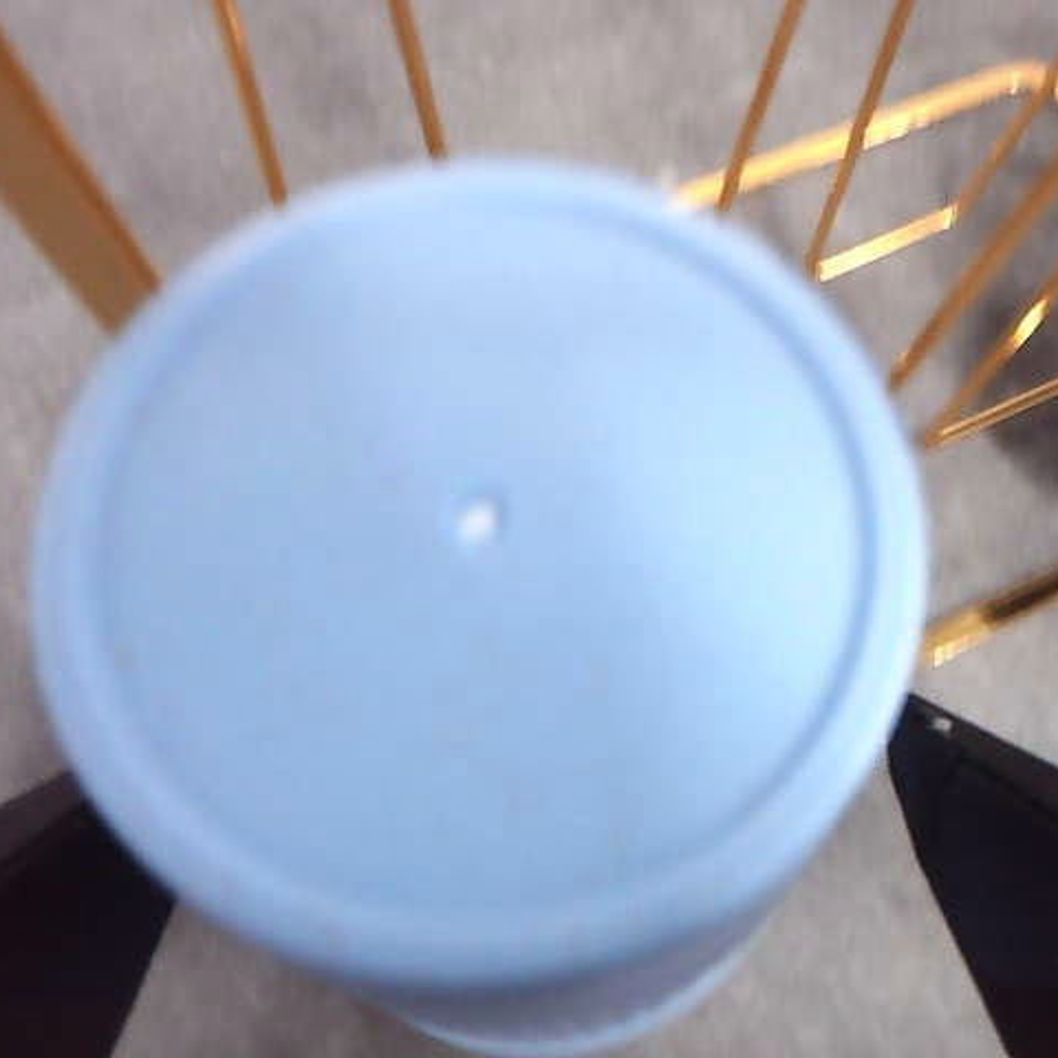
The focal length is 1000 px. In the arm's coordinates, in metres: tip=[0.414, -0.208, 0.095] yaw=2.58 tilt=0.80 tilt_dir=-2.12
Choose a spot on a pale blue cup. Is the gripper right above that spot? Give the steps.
Pale blue cup: at (481, 556)
Going straight down, the gripper lands at: (553, 732)
Error right in the image ≈ -0.004 m
Error up in the image ≈ -0.005 m (measured in the arm's xy plane; from this camera angle, the point appears above the landing spot)
Image right, in the arm's axes = (cos(yaw), sin(yaw)) = (cos(2.58), sin(2.58)) = (-0.846, 0.533)
Image up, in the arm's axes = (-sin(yaw), cos(yaw)) = (-0.533, -0.846)
Move = error right × image right + error up × image up = -0.004 × (-0.846, 0.533) + (-0.005) × (-0.533, -0.846) = (0.006, 0.002) m
New position = tip + move = (0.414, -0.208) + (0.006, 0.002) = (0.420, -0.206) m
Distance to move = √(0.006² + 0.002²) = 0.006 m
Lined up (within 0.02 m)? 0.006 < 0.02, so yes
